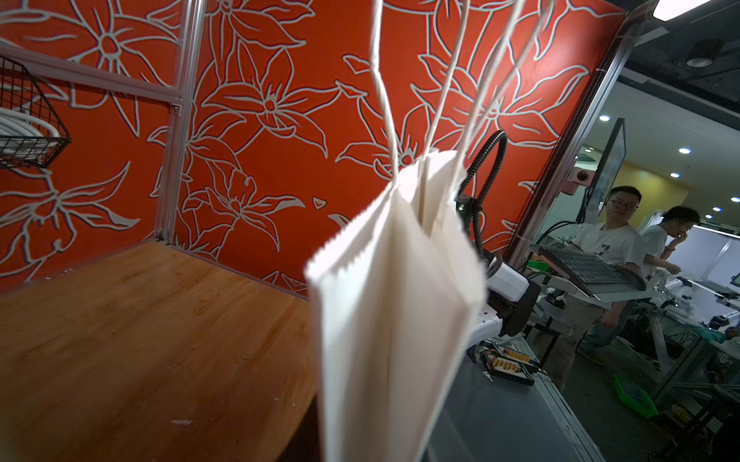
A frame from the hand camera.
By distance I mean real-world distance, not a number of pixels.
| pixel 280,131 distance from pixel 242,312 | 46.5 cm |
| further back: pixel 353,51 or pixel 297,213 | pixel 297,213 |
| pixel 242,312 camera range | 63.3 cm |
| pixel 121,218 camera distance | 68.1 cm |
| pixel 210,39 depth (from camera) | 69.3 cm |
